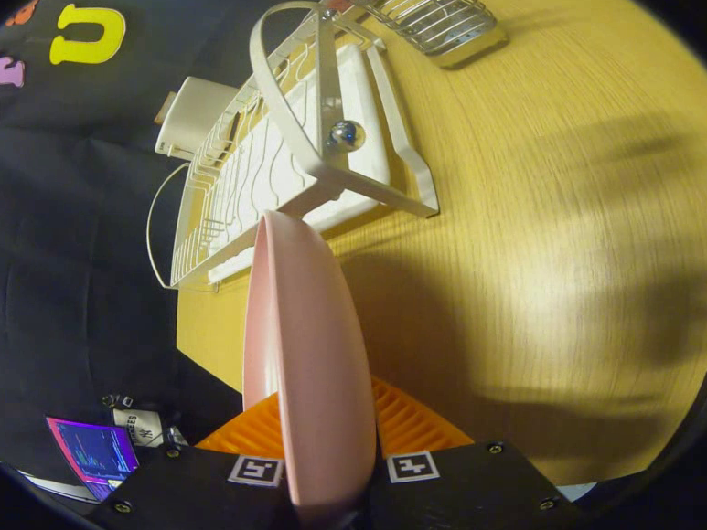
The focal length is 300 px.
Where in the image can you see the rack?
(282,158)

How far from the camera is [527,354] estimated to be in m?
0.119

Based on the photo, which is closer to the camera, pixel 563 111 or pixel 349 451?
pixel 349 451

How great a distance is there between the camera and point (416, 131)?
19.6 centimetres

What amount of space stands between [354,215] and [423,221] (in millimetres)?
50

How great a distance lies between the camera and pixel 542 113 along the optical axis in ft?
0.406

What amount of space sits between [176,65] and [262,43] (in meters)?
0.794

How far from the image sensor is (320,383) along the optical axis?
76 mm

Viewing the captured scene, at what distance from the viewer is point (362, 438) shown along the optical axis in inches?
2.84

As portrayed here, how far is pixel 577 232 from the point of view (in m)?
0.110

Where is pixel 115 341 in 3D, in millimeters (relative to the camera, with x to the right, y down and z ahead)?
(-904, 343, 846)

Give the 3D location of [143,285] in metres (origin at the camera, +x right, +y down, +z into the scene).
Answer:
(-0.795, 0.093, 0.935)

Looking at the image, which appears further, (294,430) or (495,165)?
(495,165)

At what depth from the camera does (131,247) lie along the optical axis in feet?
2.973

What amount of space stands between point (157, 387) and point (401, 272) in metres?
1.250

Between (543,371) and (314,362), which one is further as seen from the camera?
(543,371)

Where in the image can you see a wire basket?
(428,7)

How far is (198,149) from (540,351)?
26.05 inches

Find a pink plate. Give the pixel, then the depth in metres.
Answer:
[305, 350], 0.081 metres

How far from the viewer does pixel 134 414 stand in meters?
0.760
